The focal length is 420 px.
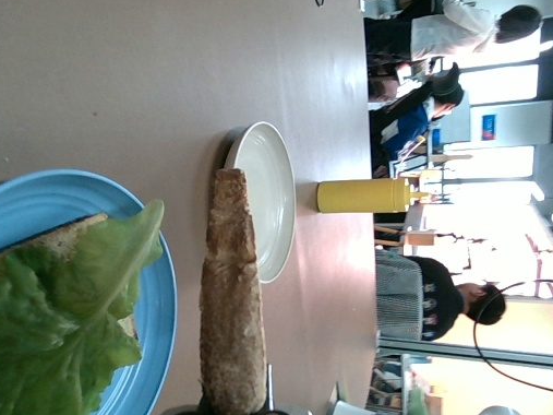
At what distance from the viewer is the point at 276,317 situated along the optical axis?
0.642 metres

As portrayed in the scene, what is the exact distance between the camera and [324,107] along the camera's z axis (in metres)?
0.932

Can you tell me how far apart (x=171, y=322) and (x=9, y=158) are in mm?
173

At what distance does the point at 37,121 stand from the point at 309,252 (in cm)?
59.2

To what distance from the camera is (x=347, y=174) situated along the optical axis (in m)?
1.143

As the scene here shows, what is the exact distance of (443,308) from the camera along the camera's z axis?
2292 millimetres

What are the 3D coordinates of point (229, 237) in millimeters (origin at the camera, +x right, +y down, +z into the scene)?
(-15, 10, 134)

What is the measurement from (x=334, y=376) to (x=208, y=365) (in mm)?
929

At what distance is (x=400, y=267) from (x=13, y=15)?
2.224m

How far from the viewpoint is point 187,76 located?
43.1 centimetres

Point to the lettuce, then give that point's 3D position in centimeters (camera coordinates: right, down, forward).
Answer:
(36, 366), at (-12.9, 8.5, 21.9)

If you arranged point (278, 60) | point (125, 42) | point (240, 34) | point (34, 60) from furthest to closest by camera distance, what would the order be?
point (278, 60), point (240, 34), point (125, 42), point (34, 60)

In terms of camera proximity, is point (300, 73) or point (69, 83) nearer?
point (69, 83)

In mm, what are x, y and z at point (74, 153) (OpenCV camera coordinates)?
(-142, -38, 295)

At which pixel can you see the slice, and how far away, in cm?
(232, 310), 12.0 cm

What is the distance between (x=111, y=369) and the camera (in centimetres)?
27.1

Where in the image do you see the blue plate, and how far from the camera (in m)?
(36, 202), 0.254 m

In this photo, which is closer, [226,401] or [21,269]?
[226,401]

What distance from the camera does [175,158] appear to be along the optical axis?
40.7cm

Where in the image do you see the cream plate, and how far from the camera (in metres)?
(269, 197), 0.608 metres

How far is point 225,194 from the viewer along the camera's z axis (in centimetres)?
15.2
